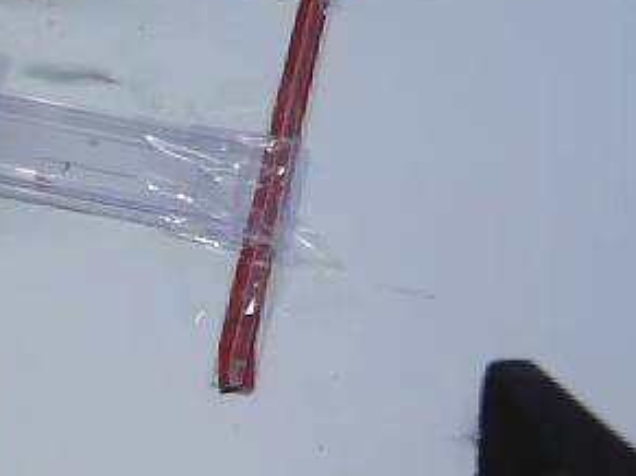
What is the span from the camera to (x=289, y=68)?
0.363 meters

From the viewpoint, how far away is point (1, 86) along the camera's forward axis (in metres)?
0.345

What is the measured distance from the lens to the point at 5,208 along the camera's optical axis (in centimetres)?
32.1

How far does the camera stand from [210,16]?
37.1cm

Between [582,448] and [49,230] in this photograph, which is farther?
[49,230]

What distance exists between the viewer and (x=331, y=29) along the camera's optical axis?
1.225ft

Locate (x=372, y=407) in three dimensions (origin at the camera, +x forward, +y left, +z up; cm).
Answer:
(30.4, -1.5, -4.7)

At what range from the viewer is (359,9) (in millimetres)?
380

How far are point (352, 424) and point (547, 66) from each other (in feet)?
0.495

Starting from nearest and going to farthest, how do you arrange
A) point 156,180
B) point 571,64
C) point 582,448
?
point 582,448 → point 156,180 → point 571,64

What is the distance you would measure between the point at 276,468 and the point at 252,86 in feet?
0.428

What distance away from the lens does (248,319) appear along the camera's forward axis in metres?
0.313

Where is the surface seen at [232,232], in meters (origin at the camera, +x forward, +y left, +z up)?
(0.327, 0.026, 0.002)

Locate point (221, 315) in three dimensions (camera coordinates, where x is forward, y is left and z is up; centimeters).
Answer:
(31.2, 2.8, -2.3)

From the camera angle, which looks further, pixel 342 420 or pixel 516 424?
pixel 342 420

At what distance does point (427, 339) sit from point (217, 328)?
6.1cm

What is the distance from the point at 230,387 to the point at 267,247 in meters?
0.047

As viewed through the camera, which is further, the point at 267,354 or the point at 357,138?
the point at 357,138

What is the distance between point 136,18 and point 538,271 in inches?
6.30

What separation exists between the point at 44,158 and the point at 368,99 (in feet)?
0.359

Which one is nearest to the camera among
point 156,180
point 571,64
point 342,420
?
point 342,420

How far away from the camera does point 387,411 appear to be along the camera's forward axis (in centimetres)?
30.4

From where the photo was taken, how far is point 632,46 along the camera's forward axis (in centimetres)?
38.4
